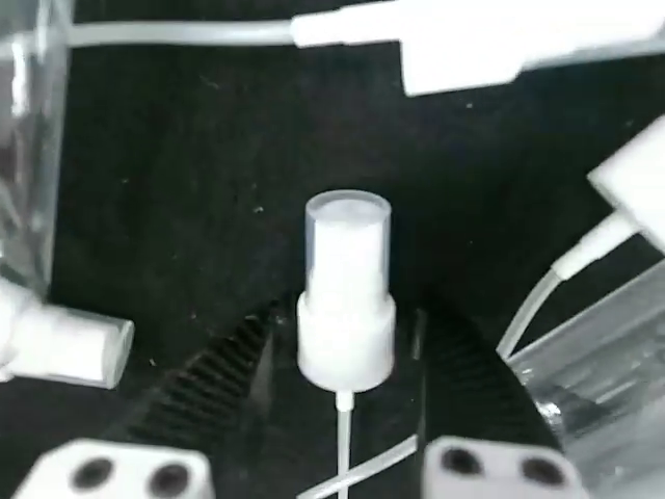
What's the depth of the spot at (217, 122) in this frame, in centimeters? Format: JSON
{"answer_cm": 10.0}

What distance is there between the spot at (582, 73) and the spot at (181, 99), in centimeters? Format: JSON
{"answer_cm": 8.0}

which is nearer, the spot at (56, 322) or the spot at (181, 99)
Format: JSON
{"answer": "spot at (181, 99)"}

What depth would a depth sensor at the camera report for the spot at (614, 69), in centimeters? Format: JSON
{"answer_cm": 9.1}

The spot at (551, 20) is how far from the camera, in centimeters? Format: JSON
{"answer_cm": 8.2}

How far into the scene is the spot at (649, 59), counting from the camera, in centimeters? Format: JSON
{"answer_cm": 9.0}

Kindly provide the distance between the spot at (614, 69) and the spot at (217, 122). Measure in centimeters. Format: JSON
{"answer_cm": 8.0}

